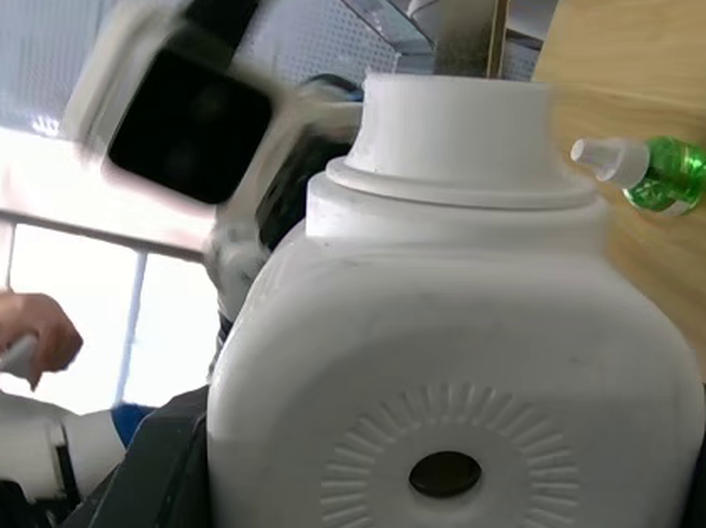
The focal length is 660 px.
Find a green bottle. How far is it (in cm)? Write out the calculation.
Location: (663, 172)
Endpoints: (640, 141), (640, 208)
Span in pixels = 208 - 141 = 67 px
Physical span ≈ 3.9 cm
Depth = focal length × physical span / span in pixels = 660 × 3.9 / 67 = 38.4 cm
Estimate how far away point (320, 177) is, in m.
0.08
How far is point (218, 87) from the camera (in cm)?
18.3
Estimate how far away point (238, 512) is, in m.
0.07
